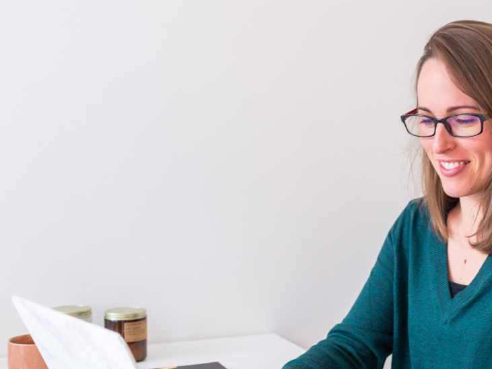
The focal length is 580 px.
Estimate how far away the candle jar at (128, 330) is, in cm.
120.2
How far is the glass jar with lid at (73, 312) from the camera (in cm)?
118.5
